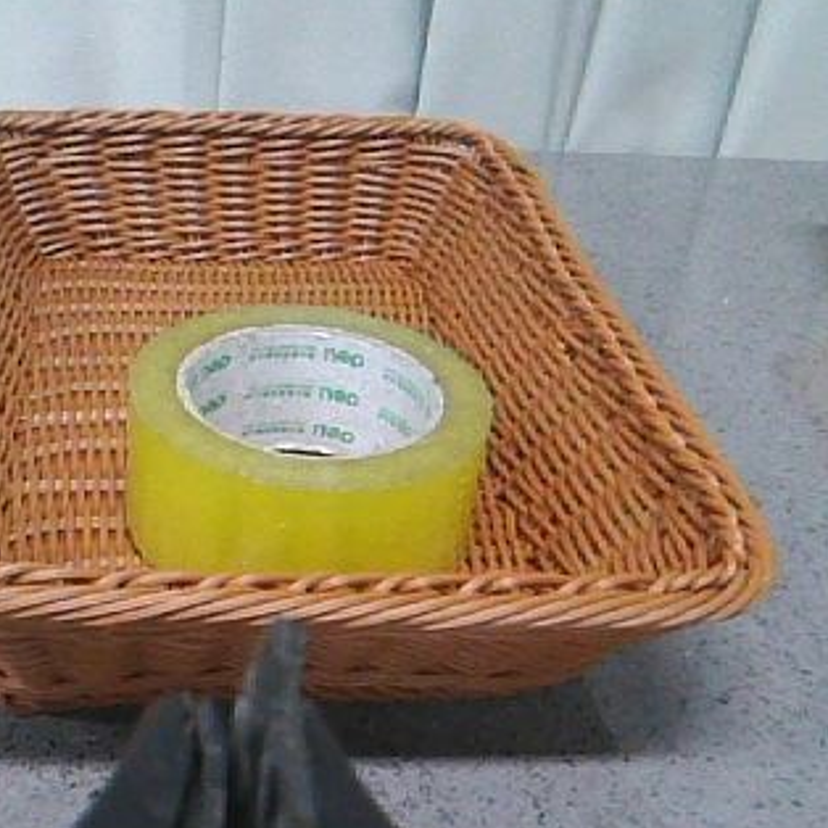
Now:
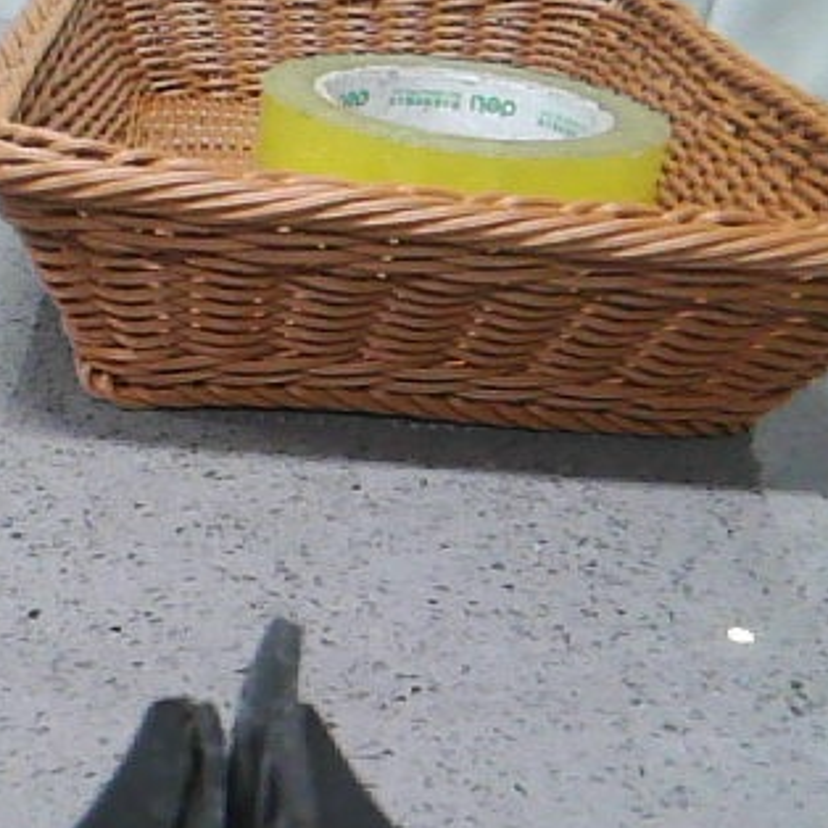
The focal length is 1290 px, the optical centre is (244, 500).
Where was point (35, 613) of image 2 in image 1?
out of view
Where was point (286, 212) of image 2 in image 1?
[140, 618]
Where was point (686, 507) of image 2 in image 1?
[506, 787]
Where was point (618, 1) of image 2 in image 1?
[476, 152]
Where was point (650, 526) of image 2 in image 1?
[473, 816]
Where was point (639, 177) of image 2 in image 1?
[462, 478]
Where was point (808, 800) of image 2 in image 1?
out of view
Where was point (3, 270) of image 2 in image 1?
out of view
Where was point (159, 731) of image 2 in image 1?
on the gripper
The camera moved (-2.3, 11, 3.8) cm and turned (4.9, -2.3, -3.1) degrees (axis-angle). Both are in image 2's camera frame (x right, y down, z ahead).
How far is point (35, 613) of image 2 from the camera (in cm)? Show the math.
Same point in image 1: out of view, so can't triangulate
Depth by eye ≈ 24.2 cm
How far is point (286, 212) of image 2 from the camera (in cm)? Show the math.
Same point in image 1: (140, 618)
Lens distortion: small
Corrected for the turn = (140, 618) rotated by (-4.9, 2.3, 3.1) degrees = (182, 725)
Shift in y = 725 − 212 = 513 px
Pixels from centre = 725 − 500 = 225 px
Depth = (focal length × move down − pixels from centre × move ahead) ÷ shift = (1290 × 11 − 225 × 3.8) ÷ 513 = (14190 − 855) ÷ 513 = 13335 ÷ 513 = 26.0 cm
